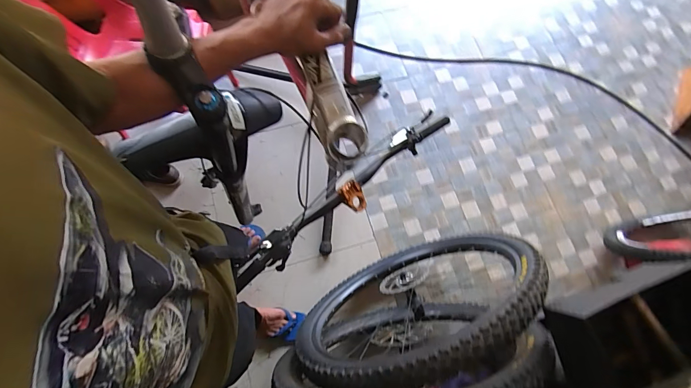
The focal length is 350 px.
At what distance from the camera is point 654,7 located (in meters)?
1.816

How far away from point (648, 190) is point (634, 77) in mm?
582

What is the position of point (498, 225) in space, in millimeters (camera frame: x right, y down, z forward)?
(626, 128, 1446)

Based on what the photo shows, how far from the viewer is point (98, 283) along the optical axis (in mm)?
245

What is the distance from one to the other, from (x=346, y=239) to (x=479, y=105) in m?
0.876

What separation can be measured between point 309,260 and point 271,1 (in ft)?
3.440

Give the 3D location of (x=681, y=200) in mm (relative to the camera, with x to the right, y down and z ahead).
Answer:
(1451, 26, 1529)

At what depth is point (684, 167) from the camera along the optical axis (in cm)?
157.2

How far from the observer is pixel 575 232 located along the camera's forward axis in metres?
1.495

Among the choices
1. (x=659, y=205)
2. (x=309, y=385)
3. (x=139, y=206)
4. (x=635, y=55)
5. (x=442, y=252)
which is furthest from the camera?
(x=635, y=55)

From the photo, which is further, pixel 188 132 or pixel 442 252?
pixel 442 252

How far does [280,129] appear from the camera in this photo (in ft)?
5.134

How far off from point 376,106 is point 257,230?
0.770 meters

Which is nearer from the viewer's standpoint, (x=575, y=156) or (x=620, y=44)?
(x=575, y=156)

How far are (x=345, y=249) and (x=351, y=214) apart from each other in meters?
0.157

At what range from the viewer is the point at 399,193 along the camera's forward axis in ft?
4.905

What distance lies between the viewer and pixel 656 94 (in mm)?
1680

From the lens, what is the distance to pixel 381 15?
1.762 m

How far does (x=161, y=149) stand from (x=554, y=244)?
1495 millimetres

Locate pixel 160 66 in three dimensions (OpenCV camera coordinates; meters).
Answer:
(-0.221, -0.153, 0.424)

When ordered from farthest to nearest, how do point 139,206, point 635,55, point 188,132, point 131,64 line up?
point 635,55
point 188,132
point 131,64
point 139,206

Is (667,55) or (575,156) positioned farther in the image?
(667,55)

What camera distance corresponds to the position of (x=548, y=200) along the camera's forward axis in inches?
60.29
